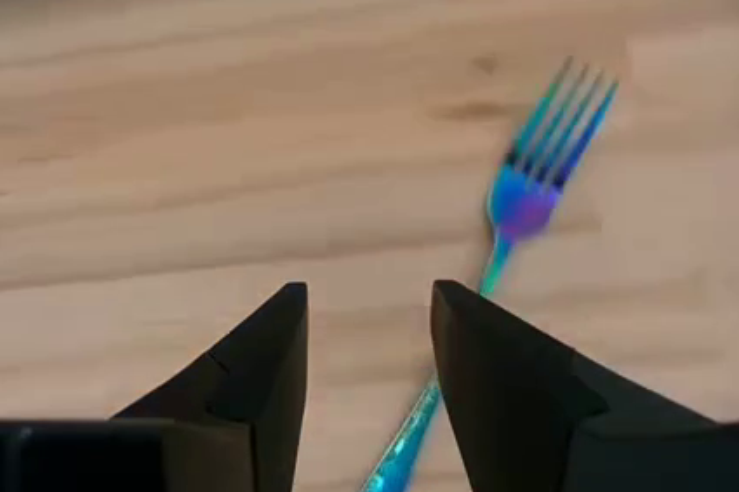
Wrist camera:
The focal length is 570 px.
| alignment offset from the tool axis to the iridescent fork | 8.3cm right and 0.4cm up |
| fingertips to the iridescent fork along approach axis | 12.5cm |
